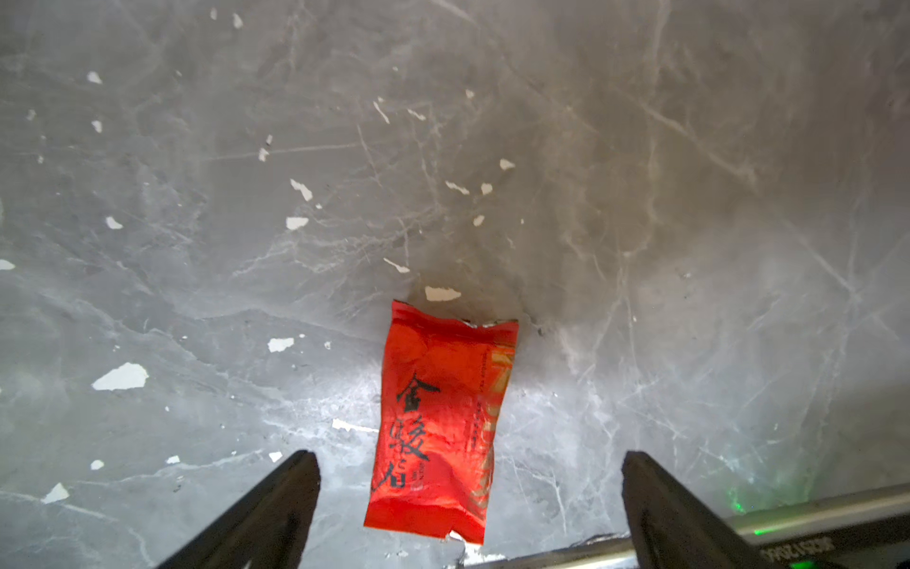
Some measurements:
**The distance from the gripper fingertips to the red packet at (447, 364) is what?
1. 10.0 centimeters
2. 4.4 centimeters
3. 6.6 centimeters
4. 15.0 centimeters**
2.

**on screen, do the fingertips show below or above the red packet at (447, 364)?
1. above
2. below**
2.

